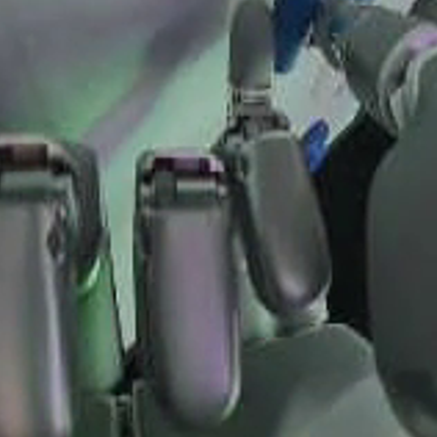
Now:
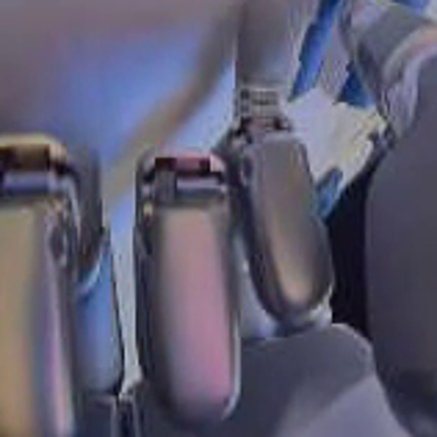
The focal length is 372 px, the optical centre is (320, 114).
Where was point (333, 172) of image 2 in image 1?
[317, 127]
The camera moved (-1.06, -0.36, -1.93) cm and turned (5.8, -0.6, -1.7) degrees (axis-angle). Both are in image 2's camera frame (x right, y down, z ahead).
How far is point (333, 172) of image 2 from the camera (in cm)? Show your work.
Match in image 1: (317, 127)
Lens distortion: too large to triangulate
Depth ≈ 36.4 cm
